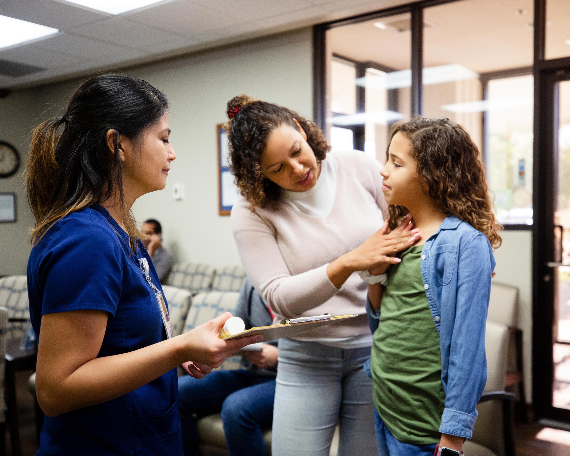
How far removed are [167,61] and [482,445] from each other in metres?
4.62

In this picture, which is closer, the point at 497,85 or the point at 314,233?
the point at 314,233

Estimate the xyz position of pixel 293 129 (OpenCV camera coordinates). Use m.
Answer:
(0.03, -0.30, 1.43)

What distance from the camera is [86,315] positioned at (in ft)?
2.68

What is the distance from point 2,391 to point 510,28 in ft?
13.1

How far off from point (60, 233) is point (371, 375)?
0.87m

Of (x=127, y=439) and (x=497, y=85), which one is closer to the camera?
(x=127, y=439)

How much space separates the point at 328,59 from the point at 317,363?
3.31 metres

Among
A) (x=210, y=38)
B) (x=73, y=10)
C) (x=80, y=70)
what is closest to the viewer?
(x=73, y=10)

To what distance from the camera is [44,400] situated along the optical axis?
0.83 m

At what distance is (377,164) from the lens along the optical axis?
154cm

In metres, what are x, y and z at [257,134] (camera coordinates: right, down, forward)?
(-0.08, -0.27, 1.38)

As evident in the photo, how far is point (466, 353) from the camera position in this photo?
1047 millimetres

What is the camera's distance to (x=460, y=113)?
148 inches

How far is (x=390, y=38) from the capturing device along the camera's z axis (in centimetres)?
391

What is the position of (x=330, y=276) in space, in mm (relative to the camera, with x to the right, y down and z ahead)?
(120, 127, 1247)

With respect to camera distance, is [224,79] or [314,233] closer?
[314,233]

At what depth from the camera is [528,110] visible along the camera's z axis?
11.1 feet

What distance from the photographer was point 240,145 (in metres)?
1.41

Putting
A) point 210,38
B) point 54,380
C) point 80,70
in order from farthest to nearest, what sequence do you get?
point 80,70 > point 210,38 > point 54,380

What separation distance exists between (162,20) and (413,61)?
1997 mm

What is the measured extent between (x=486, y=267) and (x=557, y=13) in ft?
9.58

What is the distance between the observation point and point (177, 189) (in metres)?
5.09
